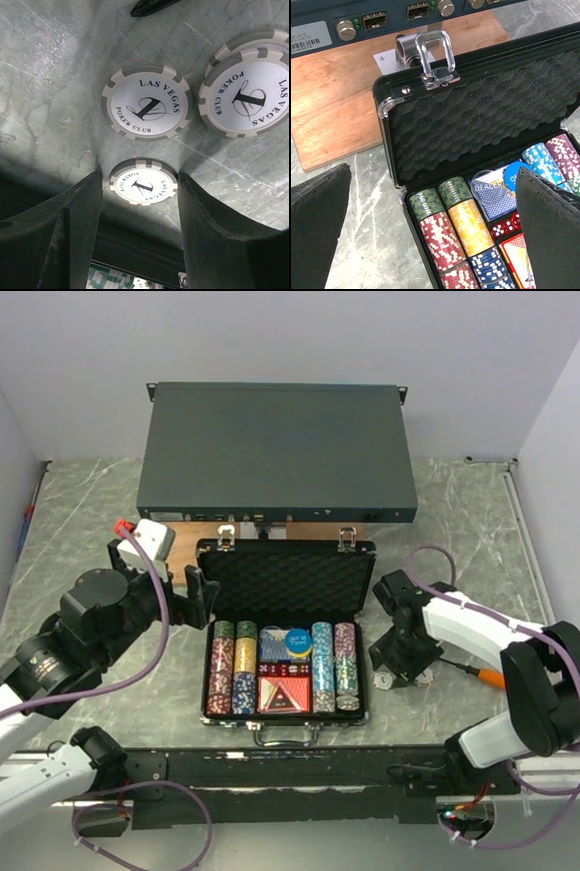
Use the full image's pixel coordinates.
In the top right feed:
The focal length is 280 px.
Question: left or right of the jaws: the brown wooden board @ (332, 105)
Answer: For the brown wooden board @ (332, 105), it's left.

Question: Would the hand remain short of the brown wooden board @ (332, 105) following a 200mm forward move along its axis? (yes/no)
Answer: yes

